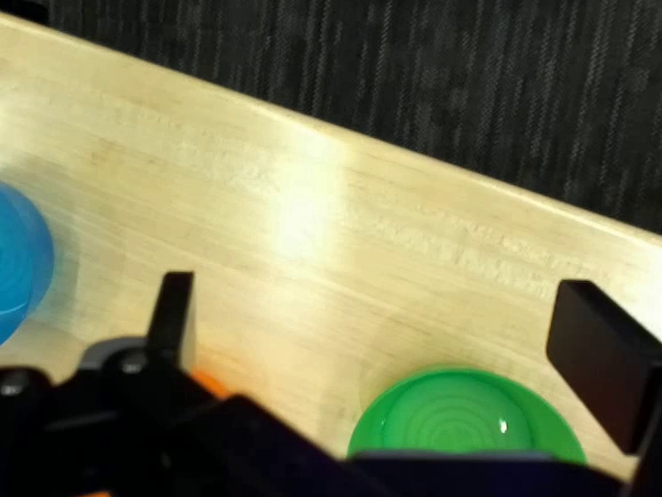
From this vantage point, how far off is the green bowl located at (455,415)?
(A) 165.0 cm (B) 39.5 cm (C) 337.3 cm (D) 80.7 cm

B

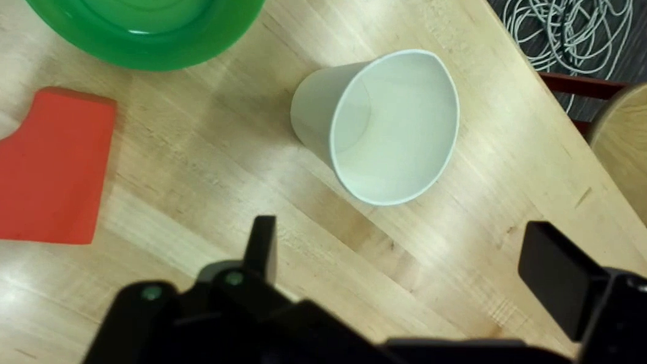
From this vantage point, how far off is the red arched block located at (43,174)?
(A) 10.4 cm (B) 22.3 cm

B

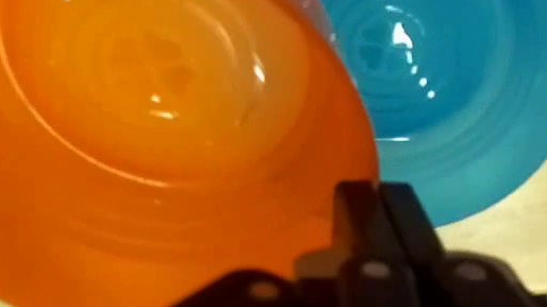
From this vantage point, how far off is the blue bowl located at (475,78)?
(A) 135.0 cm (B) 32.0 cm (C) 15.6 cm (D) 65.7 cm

B

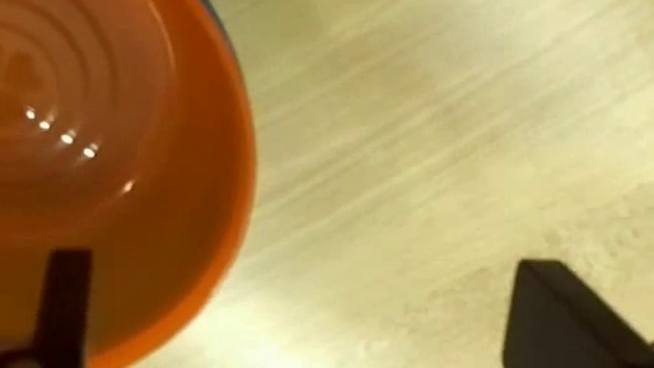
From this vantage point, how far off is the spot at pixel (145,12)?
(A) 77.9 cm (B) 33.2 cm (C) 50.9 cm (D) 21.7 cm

D

